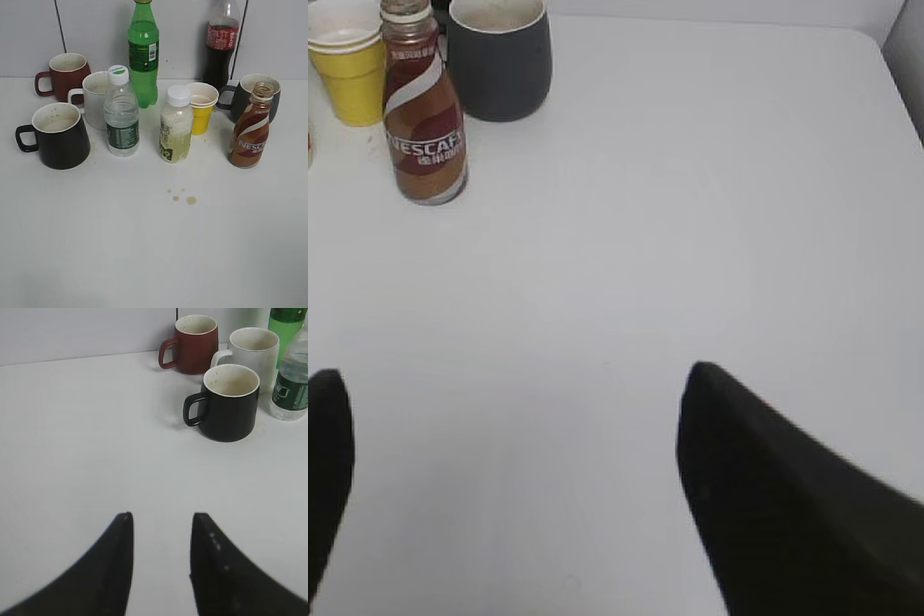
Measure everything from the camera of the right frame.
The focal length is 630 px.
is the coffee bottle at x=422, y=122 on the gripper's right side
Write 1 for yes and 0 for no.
0
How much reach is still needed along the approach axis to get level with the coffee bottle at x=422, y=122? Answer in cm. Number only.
32.7
